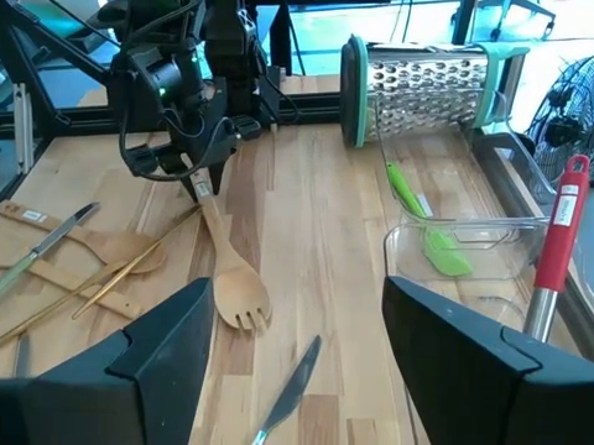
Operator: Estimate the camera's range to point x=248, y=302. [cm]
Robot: 45 cm or so.
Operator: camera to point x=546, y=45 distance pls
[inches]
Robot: Looks like 115 in.
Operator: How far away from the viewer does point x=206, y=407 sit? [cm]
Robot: Close to 37 cm.
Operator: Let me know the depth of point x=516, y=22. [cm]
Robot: Close to 318 cm.
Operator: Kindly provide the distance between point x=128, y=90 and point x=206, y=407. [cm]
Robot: Straight line: 32 cm.
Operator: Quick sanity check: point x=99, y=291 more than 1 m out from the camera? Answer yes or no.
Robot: No
